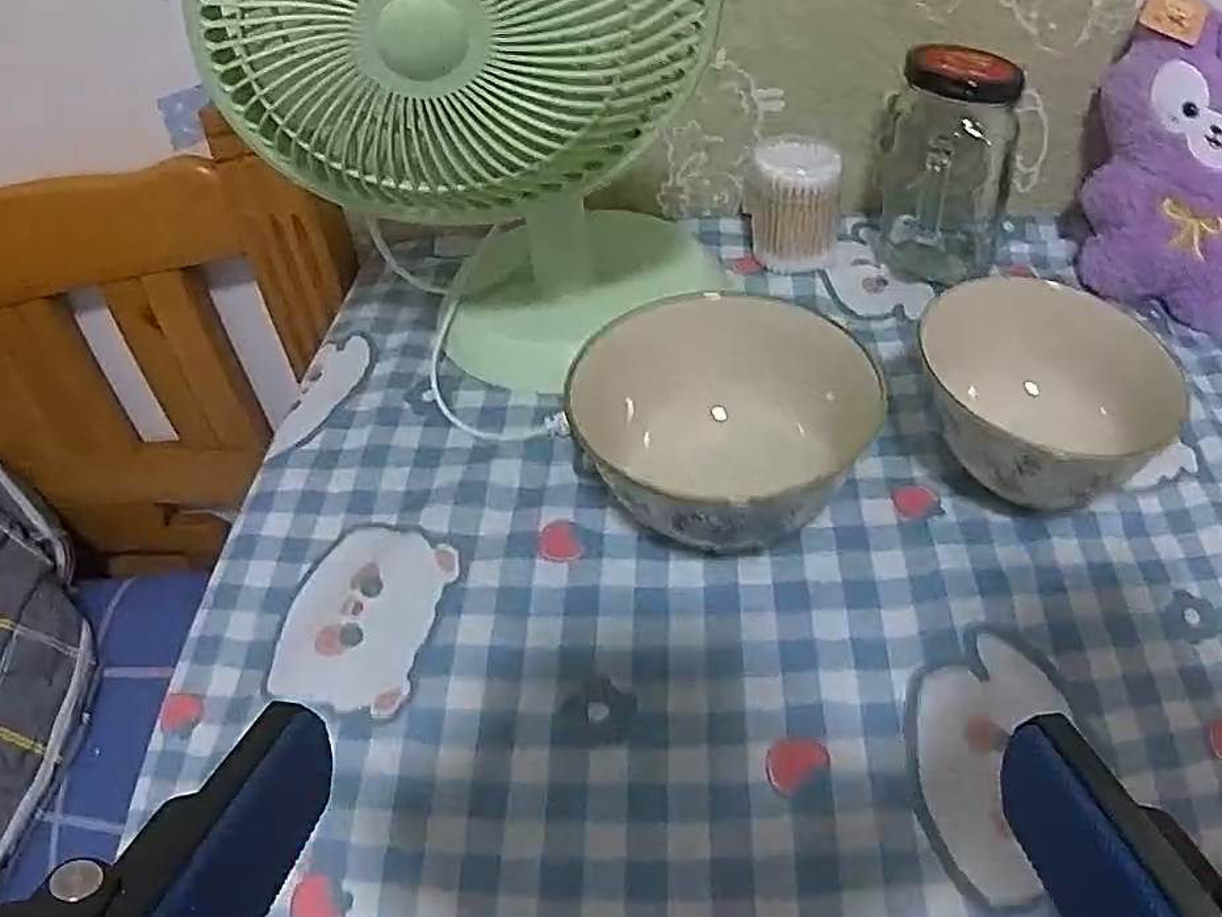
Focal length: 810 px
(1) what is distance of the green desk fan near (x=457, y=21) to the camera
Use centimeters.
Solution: 24.2
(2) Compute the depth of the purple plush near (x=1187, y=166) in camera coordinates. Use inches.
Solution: 15.5
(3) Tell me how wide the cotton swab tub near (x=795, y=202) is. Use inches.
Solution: 2.3
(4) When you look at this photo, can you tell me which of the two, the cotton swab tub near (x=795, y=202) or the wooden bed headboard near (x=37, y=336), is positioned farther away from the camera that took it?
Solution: wooden bed headboard
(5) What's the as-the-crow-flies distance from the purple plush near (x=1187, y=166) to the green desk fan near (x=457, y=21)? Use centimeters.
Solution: 42.2
